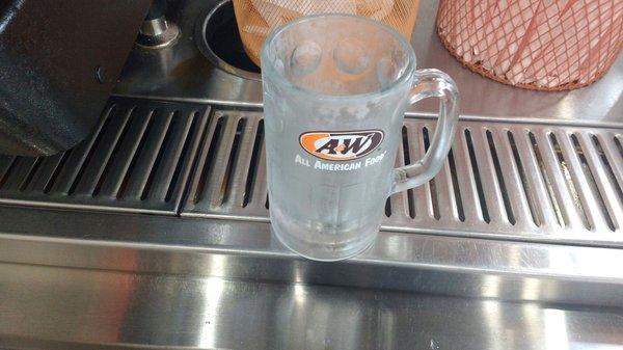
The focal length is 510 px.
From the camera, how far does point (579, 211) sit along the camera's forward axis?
417 millimetres

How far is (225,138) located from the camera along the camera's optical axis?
0.47 m

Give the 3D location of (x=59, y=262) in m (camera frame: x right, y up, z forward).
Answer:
(-0.20, -0.07, 0.42)

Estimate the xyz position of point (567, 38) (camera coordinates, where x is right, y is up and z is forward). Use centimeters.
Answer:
(23, 12, 47)

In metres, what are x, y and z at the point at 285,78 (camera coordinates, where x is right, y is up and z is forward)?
(-0.02, 0.06, 0.31)

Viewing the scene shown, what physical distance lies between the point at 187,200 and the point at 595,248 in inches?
12.6

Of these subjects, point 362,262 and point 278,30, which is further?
point 362,262

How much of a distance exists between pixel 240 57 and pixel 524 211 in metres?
0.36

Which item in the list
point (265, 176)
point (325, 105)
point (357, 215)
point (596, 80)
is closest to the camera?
point (325, 105)

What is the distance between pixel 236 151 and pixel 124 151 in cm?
10

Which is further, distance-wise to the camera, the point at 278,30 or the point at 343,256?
the point at 343,256

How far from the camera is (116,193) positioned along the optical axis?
427 millimetres

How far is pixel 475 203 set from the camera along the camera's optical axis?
0.42 meters

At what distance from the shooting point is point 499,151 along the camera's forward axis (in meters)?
0.46

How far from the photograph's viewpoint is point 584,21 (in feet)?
1.50

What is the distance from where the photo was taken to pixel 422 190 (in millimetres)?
434

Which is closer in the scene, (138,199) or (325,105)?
(325,105)

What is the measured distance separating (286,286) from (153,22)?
0.34m

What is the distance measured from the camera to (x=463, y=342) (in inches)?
15.0

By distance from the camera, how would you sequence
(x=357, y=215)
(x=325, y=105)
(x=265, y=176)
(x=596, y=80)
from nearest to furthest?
(x=325, y=105), (x=357, y=215), (x=265, y=176), (x=596, y=80)

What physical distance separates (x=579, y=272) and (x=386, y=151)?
0.60 feet

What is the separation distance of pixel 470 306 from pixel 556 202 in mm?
115

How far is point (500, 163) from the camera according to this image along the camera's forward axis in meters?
0.45
